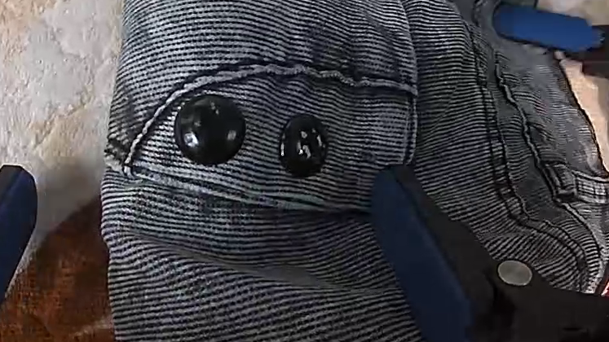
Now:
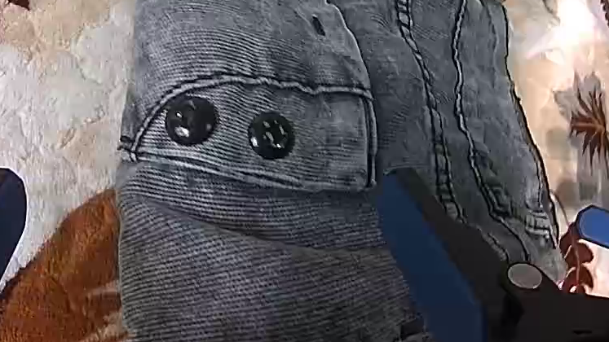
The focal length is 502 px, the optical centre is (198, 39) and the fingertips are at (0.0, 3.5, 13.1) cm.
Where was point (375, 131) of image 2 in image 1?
[415, 134]
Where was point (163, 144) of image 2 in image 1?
[171, 160]
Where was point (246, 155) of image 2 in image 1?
[277, 174]
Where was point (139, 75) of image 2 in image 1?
[134, 58]
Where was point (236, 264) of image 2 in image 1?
[270, 317]
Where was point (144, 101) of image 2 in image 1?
[143, 96]
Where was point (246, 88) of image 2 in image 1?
[279, 82]
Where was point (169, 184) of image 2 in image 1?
[176, 214]
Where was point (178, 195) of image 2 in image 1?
[185, 227]
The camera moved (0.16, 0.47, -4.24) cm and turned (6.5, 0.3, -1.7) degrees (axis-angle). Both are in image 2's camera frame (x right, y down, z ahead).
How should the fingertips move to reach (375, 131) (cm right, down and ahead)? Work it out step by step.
In image 1: (415, 134)
Lens distortion: too large to triangulate
Depth ≈ 15.8 cm
Right of the camera ≈ 5.9 cm
Down from the camera ≈ 3.1 cm
Offset = (right, down, depth) - fingertips = (5.9, 3.1, 15.8) - (0.0, 3.5, 13.1) = (5.9, -0.4, 2.7) cm
Between the fingers? no
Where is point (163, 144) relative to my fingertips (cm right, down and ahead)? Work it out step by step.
In image 1: (171, 160)
Lens distortion: small
Corrected for the turn = (171, 160) rotated by (-6.5, -0.3, 1.7) degrees = (163, 221)
Parallax in y = 221 - 144 = 77 px
Pixels from centre = 221 - 39 = 182 px
Depth = (focal length × move down - pixels from centre × move ahead) / parallax = (502 × 0.47 - 182 × (-4.24)) / 77 = (235.94 - (-771.68)) / 77 = 1007.62 / 77 = 13.1 cm
Right of the camera = (x - centre x) × depth / focal length = (163 - 198) × 13.1 / 502 = -0.9 cm
Down from the camera = (y - centre y) × depth / focal length = (144 - 39) × 13.1 / 502 = 2.7 cm
Offset = (right, down, depth) - fingertips = (-0.9, 2.7, 13.1) - (0.0, 3.5, 13.1) = (-0.9, -0.8, 0.0) cm
Between the fingers? yes
